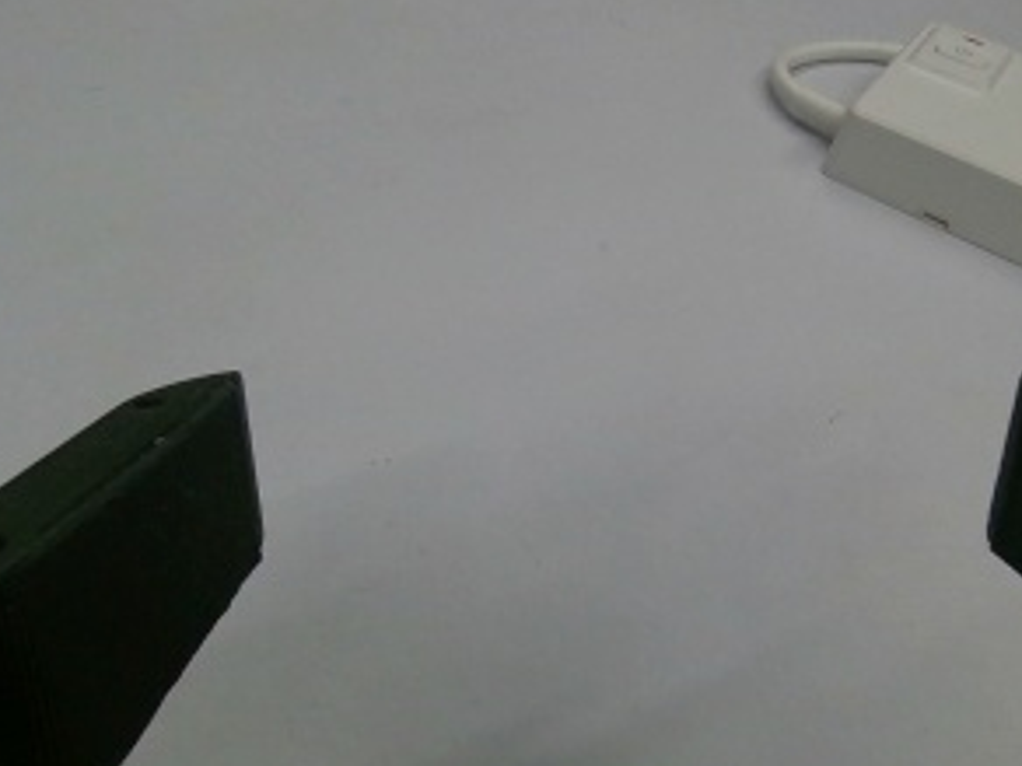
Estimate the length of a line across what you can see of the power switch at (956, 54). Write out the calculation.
Physical span ≈ 2.6 cm
Endpoints: (927, 43), (998, 71)
Span in the image = √((998 - 927)² + (71 - 43)²) = 76 px
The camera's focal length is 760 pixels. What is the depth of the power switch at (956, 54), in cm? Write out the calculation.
Depth = focal length · physical span / span in the image = 760 · 2.6 / 76 = 26.0 cm
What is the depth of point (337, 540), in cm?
15.2
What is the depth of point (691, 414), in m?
0.184
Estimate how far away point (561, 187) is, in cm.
23.4
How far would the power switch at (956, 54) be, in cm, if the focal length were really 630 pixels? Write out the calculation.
Depth = focal length · physical span / span in the image = 630 · 2.6 / 76 = 21.6 cm
